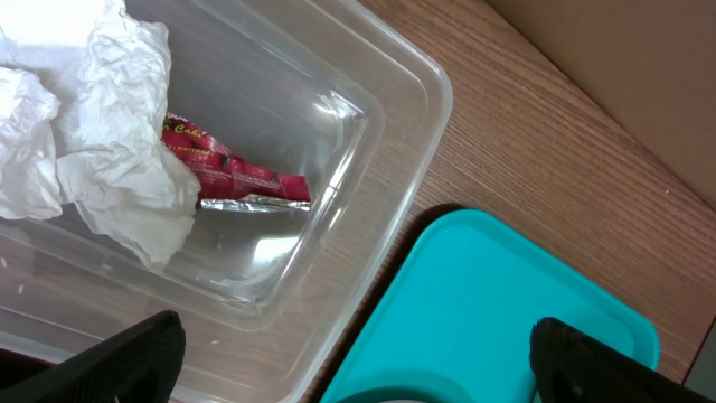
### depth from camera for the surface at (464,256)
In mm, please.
That's 306 millimeters.

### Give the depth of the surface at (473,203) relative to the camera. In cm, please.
Its depth is about 30.4 centimeters.

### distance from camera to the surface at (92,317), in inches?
9.3 inches or so.

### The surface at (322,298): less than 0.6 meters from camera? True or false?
true

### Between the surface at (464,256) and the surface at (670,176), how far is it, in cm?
Estimated: 24.3 centimeters.

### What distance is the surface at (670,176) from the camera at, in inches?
Somewhere near 14.3 inches.

